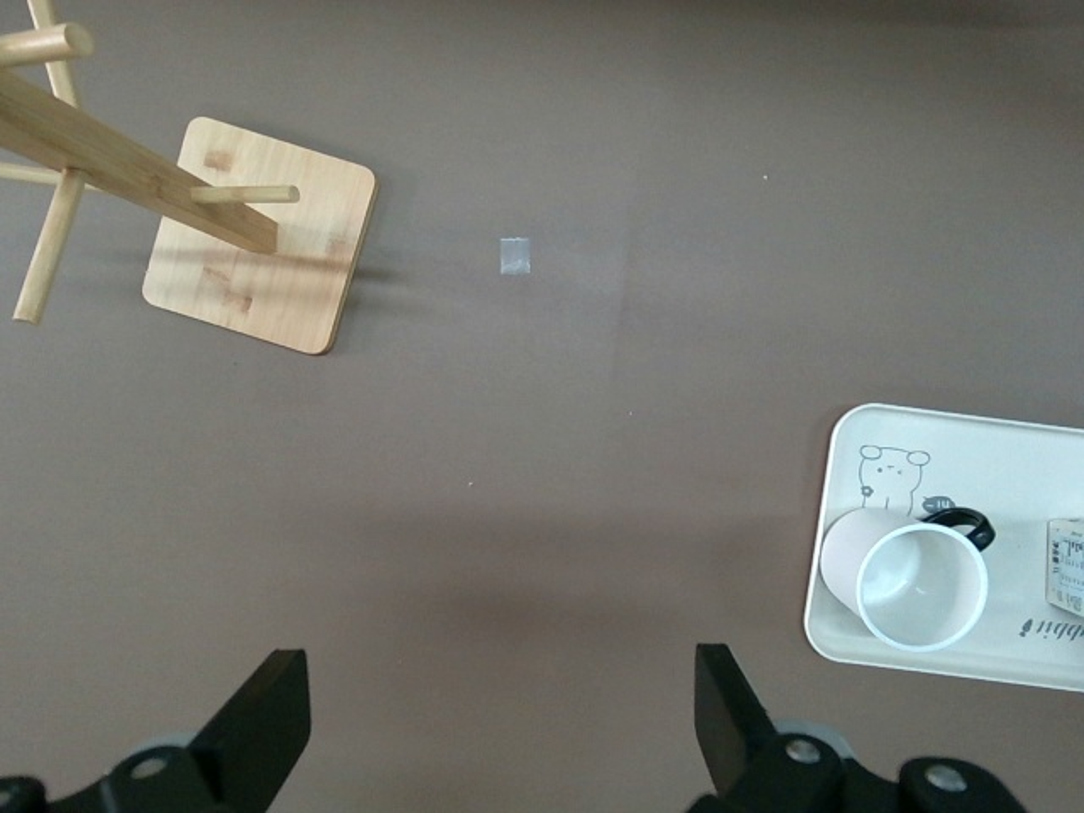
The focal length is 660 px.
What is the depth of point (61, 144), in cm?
30.3
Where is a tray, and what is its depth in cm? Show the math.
Pixel: (1010, 470)
Edges: (941, 672), (973, 417)
Apparent span = sqrt((973 - 941)**2 + (672 - 417)**2) = 257 px
Physical span ~ 21.9 cm
Depth = focal length * physical span / apparent span = 660 * 21.9 / 257 = 56.2 cm
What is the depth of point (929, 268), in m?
0.542
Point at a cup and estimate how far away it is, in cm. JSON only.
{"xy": [908, 575], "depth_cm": 55.3}
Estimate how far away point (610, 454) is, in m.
0.549
